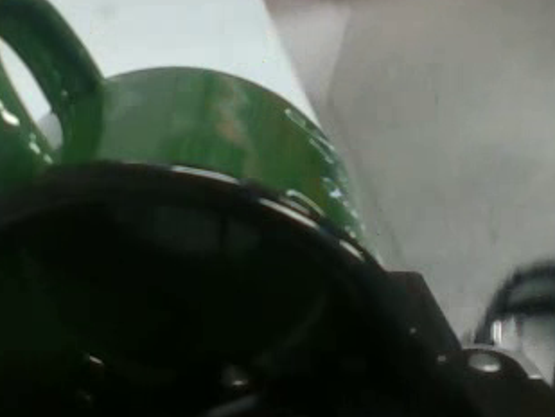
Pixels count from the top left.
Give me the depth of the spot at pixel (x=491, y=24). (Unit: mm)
1357 millimeters.

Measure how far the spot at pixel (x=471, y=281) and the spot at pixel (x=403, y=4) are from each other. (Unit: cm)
38.0 centimeters.

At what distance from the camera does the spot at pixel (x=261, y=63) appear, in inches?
24.4 inches.

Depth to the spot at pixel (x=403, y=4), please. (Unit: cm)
136.7 centimeters.

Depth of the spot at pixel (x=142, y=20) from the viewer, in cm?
62.9 centimeters.

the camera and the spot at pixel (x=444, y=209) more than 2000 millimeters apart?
Nope.

